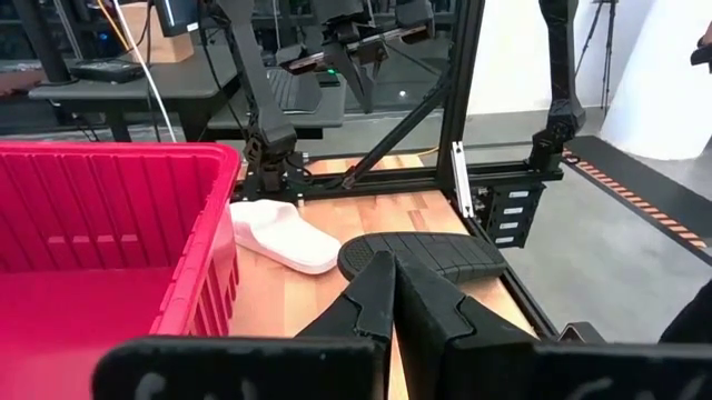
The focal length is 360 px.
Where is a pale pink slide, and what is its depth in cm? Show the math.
Position in the image: (273, 231)
Endpoints: (272, 258), (295, 206)
Size in the image = sqrt((295 - 272)^2 + (258 - 206)^2) = 57 px
Actual size: about 10.1 cm
Depth = focal length * actual size / size in the image = 360 * 10.1 / 57 = 63.8 cm
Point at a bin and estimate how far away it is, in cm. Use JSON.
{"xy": [119, 251], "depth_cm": 53.1}
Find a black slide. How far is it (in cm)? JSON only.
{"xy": [461, 256], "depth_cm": 53.0}
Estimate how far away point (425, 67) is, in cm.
363.6
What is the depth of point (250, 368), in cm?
3.6
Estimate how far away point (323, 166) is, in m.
0.845
